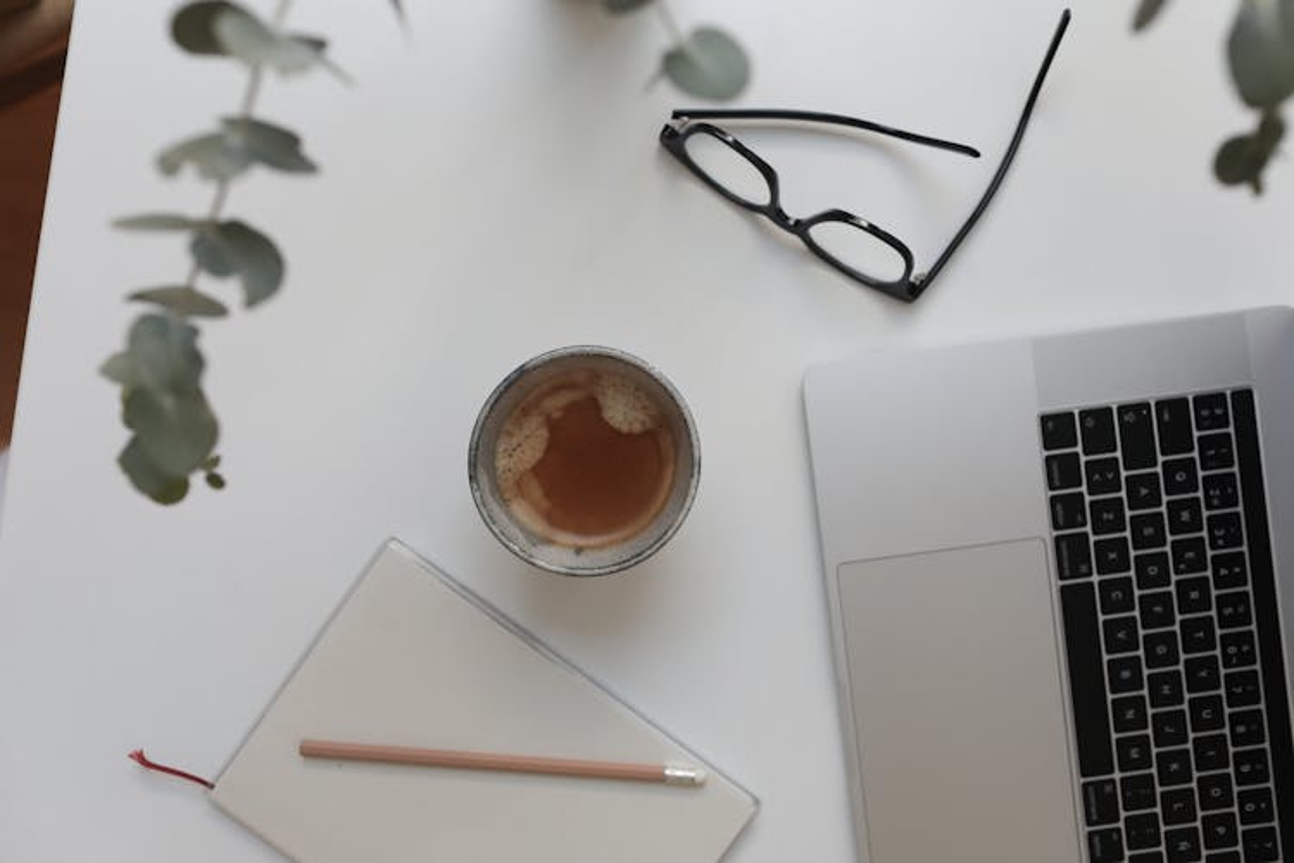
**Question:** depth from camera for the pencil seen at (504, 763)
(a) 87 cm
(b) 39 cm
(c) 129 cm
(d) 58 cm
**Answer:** a

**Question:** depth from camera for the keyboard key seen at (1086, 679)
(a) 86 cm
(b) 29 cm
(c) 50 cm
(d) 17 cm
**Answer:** a

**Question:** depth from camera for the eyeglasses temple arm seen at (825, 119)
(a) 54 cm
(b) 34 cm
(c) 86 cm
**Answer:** c

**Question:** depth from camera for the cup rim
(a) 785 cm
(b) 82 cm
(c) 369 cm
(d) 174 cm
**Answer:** b

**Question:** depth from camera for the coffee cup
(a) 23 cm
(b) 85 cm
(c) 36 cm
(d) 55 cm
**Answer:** b

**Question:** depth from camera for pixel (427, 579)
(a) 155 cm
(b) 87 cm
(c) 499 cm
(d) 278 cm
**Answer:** b

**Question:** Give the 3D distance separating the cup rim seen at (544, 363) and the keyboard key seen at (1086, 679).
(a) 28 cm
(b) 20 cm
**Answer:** a

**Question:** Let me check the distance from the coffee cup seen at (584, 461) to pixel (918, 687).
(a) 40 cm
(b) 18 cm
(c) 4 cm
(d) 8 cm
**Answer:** b

